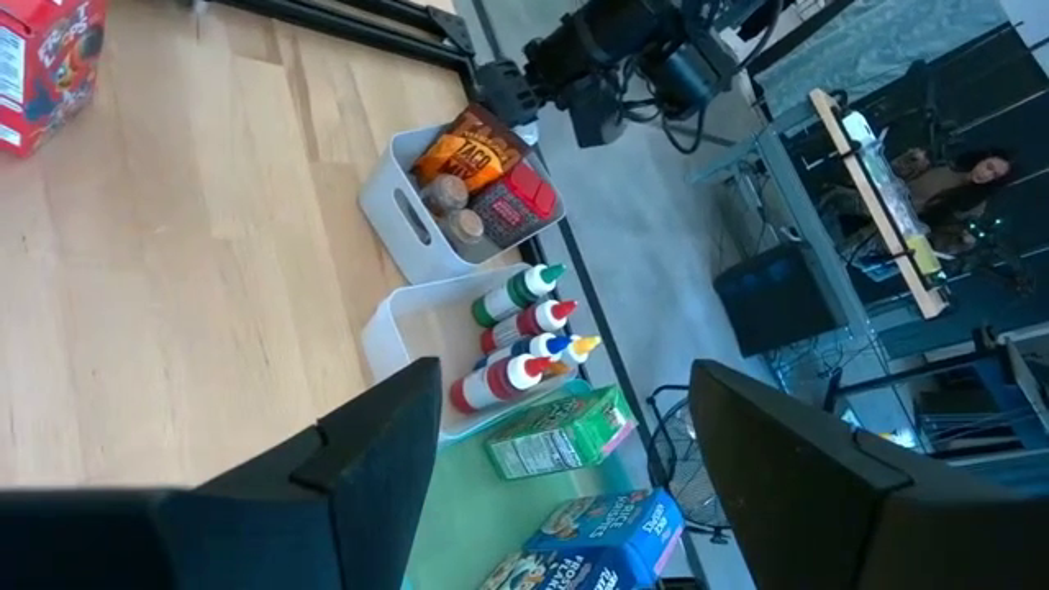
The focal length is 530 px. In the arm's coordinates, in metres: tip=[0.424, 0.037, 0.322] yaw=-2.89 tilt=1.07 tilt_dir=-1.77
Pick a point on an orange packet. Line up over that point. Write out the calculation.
Orange packet: at (479, 148)
Spot straight below the gripper: (208, 539)
Error right in the image ≈ 0.125 m
Error up in the image ≈ 0.355 m
Image right, in the arm's axes = (cos(yaw), sin(yaw)) = (cos(-2.89), sin(-2.89)) = (-0.969, -0.249)
Image up, in the arm's axes = (-sin(yaw), cos(yaw)) = (0.249, -0.969)
Move = error right * image right + error up * image up = 0.125 * (-0.969, -0.249) + 0.355 * (0.249, -0.969) = (-0.033, -0.375) m
New position = tip + move = (0.424, 0.037) + (-0.033, -0.375) = (0.391, -0.338) m
Distance to move = sqrt((-0.033)^2 + (-0.375)^2) = 0.376 m
Lined up before the move (within 0.02 m)? 0.376 >= 0.02, so no
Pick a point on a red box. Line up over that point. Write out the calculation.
Red box: at (53, 30)
Spot straight below the gripper: (208, 539)
Error right in the image ≈ -0.167 m
Error up in the image ≈ 0.230 m
Image right, in the arm's axes = (cos(yaw), sin(yaw)) = (cos(-2.89), sin(-2.89)) = (-0.969, -0.249)
Image up, in the arm's axes = (-sin(yaw), cos(yaw)) = (0.249, -0.969)
Move = error right * image right + error up * image up = -0.167 * (-0.969, -0.249) + 0.230 * (0.249, -0.969) = (0.219, -0.181) m
New position = tip + move = (0.424, 0.037) + (0.219, -0.181) = (0.643, -0.144) m
Distance to move = sqrt(0.219^2 + (-0.181)^2) = 0.284 m
Lined up before the move (within 0.02 m)? 0.284 >= 0.02, so no
